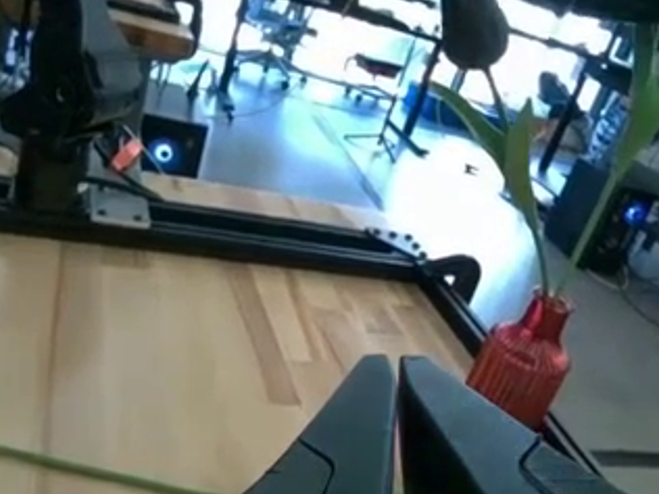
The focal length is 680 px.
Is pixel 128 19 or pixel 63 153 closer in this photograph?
pixel 63 153

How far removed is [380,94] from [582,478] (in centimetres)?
494.3

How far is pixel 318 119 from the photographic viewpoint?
4540 mm

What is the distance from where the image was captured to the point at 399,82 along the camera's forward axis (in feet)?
16.017

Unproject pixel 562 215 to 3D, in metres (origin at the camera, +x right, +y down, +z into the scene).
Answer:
(1.254, -0.168, 3.640)

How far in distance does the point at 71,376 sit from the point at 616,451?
2047mm

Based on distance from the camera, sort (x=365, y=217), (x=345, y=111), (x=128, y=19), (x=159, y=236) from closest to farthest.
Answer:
(x=159, y=236)
(x=365, y=217)
(x=128, y=19)
(x=345, y=111)

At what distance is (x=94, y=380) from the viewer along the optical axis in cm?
43.4

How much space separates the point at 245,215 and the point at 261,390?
254mm

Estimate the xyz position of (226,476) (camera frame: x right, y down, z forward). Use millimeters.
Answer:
(-60, 133, 391)

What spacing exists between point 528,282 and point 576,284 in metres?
0.342

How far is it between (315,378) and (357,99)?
4.657 metres

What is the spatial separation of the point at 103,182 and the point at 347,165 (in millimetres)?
3307

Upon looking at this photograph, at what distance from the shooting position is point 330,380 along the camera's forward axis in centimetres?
50.8

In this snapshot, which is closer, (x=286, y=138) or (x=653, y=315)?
(x=653, y=315)

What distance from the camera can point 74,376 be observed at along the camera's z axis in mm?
430

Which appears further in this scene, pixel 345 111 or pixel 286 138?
pixel 345 111

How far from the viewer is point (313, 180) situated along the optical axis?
3.475 meters

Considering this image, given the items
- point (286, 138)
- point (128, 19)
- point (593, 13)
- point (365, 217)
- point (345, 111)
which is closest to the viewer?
point (593, 13)

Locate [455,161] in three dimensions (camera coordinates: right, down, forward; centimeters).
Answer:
(86.0, -58.0, 463.4)

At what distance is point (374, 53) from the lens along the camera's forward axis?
4835 millimetres

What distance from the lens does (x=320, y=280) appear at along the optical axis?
0.649 meters

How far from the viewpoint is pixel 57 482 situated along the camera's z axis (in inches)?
13.91
